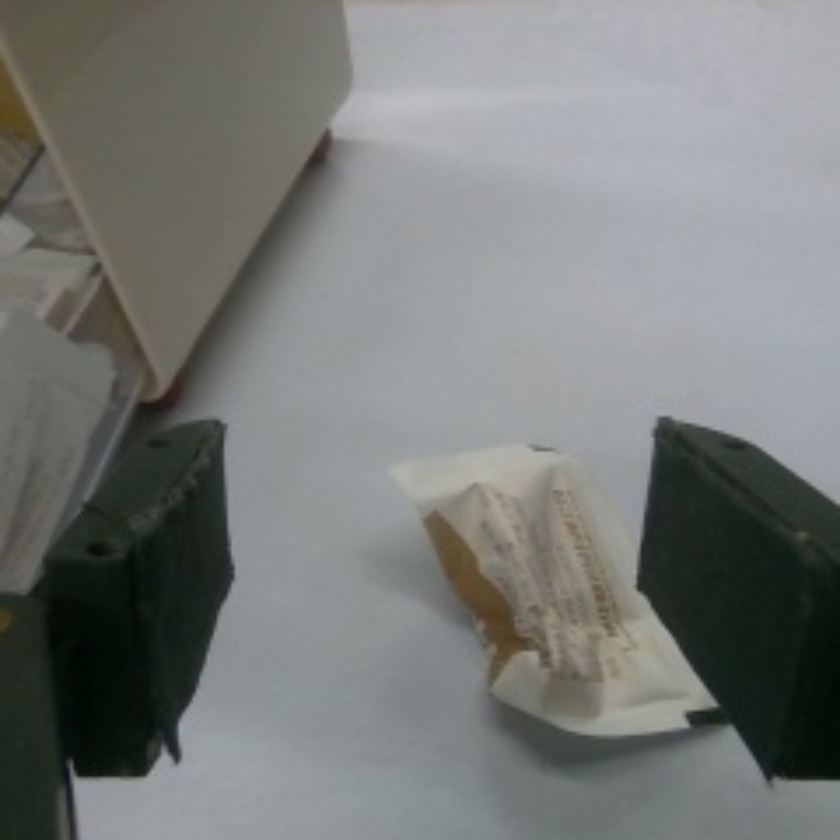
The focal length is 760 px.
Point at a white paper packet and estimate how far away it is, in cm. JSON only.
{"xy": [593, 670], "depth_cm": 13.4}
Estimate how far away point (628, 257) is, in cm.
22.1
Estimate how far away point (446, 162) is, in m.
0.266
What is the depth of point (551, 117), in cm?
27.7
